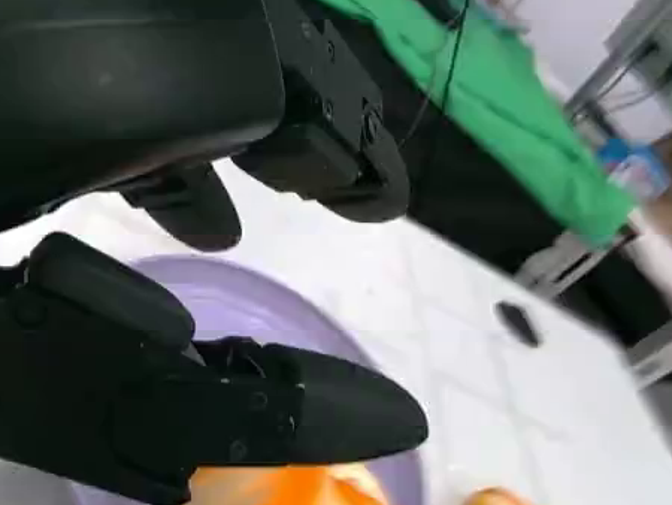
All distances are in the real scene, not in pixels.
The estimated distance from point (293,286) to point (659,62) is 106 cm.
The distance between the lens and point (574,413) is 54 cm.
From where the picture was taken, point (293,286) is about 42 cm away.
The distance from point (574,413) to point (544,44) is 150 cm.
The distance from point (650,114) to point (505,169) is 97 cm.
